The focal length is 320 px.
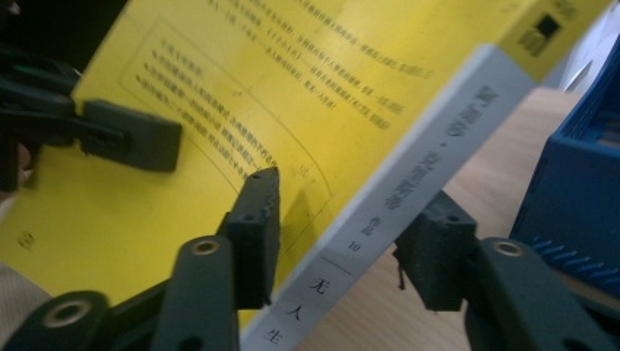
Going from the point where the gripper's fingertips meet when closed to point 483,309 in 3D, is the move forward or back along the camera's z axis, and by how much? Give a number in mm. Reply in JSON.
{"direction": "back", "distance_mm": 47}

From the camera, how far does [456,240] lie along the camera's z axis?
0.07 metres

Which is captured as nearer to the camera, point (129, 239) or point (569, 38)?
point (569, 38)

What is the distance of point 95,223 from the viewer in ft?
0.50

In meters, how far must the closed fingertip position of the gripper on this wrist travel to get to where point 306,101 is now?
0.04

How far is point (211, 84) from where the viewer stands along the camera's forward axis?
136 millimetres

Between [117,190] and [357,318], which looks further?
[357,318]

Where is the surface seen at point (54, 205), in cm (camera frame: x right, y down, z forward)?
(-12.4, 1.5, 15.4)

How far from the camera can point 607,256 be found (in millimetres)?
179

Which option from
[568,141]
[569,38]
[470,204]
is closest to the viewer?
[569,38]

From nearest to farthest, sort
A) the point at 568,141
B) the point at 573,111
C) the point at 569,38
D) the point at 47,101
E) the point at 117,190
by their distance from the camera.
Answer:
the point at 569,38
the point at 47,101
the point at 117,190
the point at 568,141
the point at 573,111

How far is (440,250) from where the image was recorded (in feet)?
0.23

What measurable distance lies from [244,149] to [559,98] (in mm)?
443

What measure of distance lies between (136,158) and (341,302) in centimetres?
14.5

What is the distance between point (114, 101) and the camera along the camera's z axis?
140 millimetres

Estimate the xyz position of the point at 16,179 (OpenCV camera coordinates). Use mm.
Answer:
(-130, 2, 140)

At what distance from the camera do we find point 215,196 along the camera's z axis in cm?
14.2

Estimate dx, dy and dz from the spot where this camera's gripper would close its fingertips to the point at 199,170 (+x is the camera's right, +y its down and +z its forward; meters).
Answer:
(-0.058, -0.009, 0.029)

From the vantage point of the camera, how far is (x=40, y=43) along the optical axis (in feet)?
0.55

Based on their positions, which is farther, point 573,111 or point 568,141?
point 573,111

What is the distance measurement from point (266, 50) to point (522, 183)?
0.26m

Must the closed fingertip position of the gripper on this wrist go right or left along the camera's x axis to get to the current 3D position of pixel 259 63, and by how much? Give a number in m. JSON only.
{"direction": "left", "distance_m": 0.030}

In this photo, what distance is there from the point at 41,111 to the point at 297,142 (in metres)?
0.10

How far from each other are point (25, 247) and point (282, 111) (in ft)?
0.49

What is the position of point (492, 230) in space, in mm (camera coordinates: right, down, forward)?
(137, 41, 237)

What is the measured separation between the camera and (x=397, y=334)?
7.18 inches

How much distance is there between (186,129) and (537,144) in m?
0.34
